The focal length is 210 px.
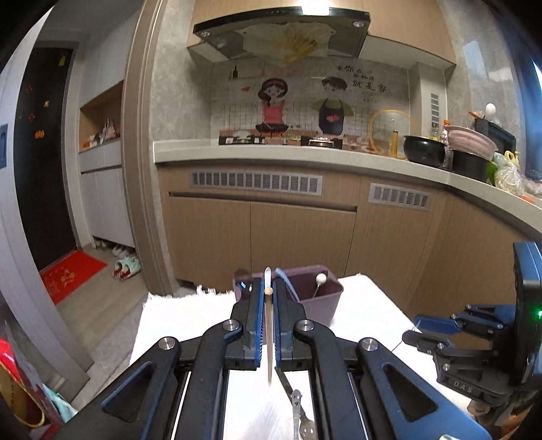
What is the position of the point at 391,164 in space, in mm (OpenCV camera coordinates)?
(453, -248, 661)

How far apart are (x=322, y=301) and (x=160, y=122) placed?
3.536ft

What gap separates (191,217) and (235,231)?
243 millimetres

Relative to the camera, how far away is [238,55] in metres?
1.048

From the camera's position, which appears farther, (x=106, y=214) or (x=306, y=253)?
(x=106, y=214)

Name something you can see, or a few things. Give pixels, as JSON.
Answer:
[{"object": "thin wooden chopstick", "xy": [269, 335]}, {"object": "metal spoon", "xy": [305, 421]}]

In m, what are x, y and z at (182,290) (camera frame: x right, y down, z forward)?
(-0.560, 0.386, 1.219)

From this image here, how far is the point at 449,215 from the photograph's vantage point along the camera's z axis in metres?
0.638

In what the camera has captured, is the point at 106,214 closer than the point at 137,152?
No

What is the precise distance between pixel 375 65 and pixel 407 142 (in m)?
0.716

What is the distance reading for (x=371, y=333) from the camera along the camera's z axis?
361 millimetres

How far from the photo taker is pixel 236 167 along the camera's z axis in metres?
0.836

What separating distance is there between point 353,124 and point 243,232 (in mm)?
967

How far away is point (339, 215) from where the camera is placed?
812 millimetres

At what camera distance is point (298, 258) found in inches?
36.59

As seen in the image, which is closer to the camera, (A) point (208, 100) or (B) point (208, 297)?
(B) point (208, 297)

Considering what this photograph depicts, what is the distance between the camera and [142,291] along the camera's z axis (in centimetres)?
115.5

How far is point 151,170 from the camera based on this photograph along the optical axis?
0.884m
